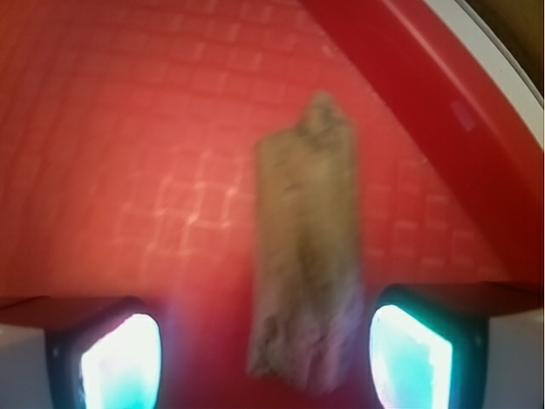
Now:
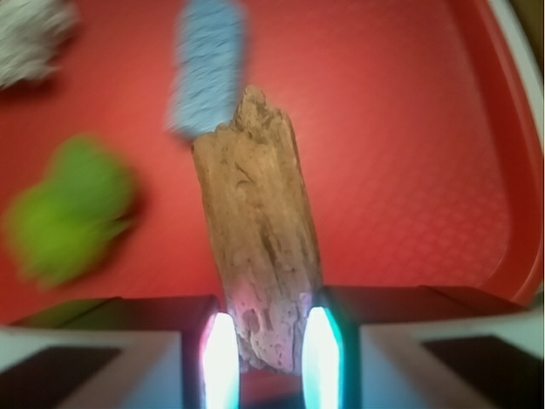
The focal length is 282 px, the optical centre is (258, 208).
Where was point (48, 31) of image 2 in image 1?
out of view
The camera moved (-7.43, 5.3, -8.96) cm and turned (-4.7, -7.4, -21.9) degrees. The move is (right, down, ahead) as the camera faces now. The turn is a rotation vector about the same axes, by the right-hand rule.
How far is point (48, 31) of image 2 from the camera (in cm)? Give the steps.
Same point in image 1: out of view, so can't triangulate
Depth ≈ 13.7 cm
